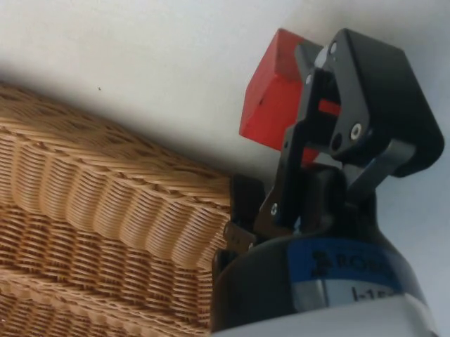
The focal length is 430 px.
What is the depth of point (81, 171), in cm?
34.8
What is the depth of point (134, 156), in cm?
29.6
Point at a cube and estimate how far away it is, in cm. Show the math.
Location: (277, 105)
Edge pixels: (258, 142), (294, 34)
Apparent span = √((294 - 258)² + (142 - 34)²) = 114 px
Real span ≈ 6.6 cm
Depth = focal length · real span / apparent span = 430 · 6.6 / 114 = 24.9 cm
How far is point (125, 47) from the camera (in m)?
0.273
